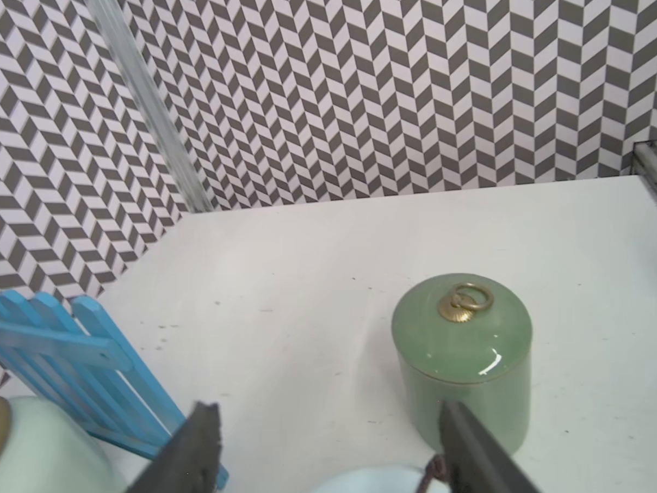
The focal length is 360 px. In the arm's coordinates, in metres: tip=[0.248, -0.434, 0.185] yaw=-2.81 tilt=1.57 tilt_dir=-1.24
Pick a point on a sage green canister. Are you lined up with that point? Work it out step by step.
Sage green canister: pixel (461, 363)
Going straight down, the gripper lands: below the image
Error right in the image: about 0.057 m
Error up in the image: about 0.079 m
Image right, in the arm's axes = (cos(yaw), sin(yaw)) = (cos(-2.81), sin(-2.81)) = (-0.946, -0.326)
Image up, in the arm's axes = (-sin(yaw), cos(yaw)) = (0.326, -0.946)
Move = error right * image right + error up * image up = 0.057 * (-0.946, -0.326) + 0.079 * (0.326, -0.946) = (-0.028, -0.093) m
Target = tip + move = (0.248, -0.434) + (-0.028, -0.093) = (0.220, -0.527) m
Distance to move = sqrt((-0.028)^2 + (-0.093)^2) = 0.097 m
Lined up (within 0.02 m)? 0.097 >= 0.02, so no
